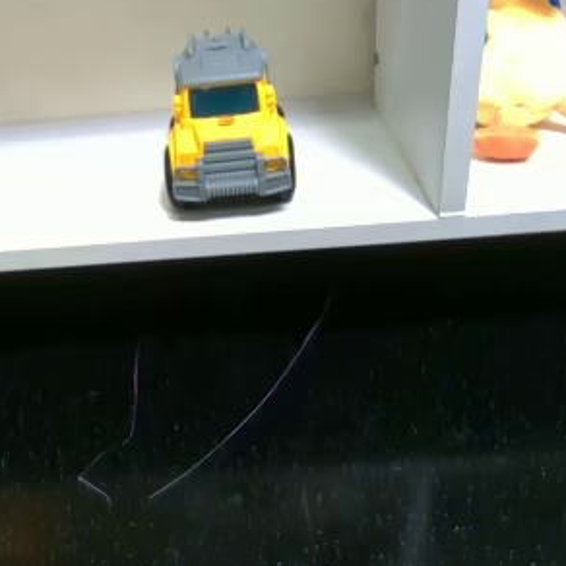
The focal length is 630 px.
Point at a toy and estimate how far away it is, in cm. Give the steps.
Position in the image: (231, 142)
Edges: (222, 36), (231, 196)
Apparent size = √((231 − 222)² + (196 − 36)²) = 160 px
Real size ≈ 7.2 cm
Distance from the camera = focal length × real size / apparent size = 630 × 7.2 / 160 = 28.4 cm
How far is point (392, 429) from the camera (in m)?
0.313
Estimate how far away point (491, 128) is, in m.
0.332
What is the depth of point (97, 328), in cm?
41.0
